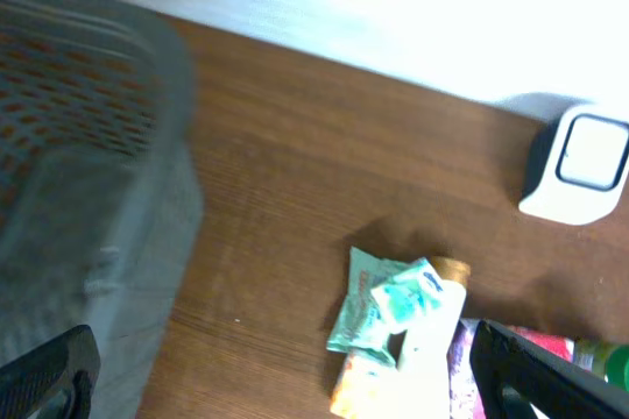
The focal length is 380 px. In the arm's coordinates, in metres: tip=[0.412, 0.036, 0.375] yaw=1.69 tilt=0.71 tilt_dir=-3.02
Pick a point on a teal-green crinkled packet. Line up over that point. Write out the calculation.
Teal-green crinkled packet: at (359, 300)
Spot straight below the gripper: (285, 315)
Offset right in the picture ≈ 0.087 m
Offset up in the picture ≈ 0.018 m
Picture right, in the arm's axes = (cos(yaw), sin(yaw)) = (cos(1.69), sin(1.69)) = (-0.119, 0.993)
Picture up, in the arm's axes = (-sin(yaw), cos(yaw)) = (-0.993, -0.119)
Move = offset right × picture right + offset up × picture up = 0.087 × (-0.119, 0.993) + 0.018 × (-0.993, -0.119) = (-0.028, 0.084) m
Target = tip + move = (0.412, 0.036) + (-0.028, 0.084) = (0.384, 0.120) m
Distance to move = √((-0.028)² + 0.084²) = 0.089 m
Already lined up (within 0.02 m)? 0.089 ≥ 0.02, so no
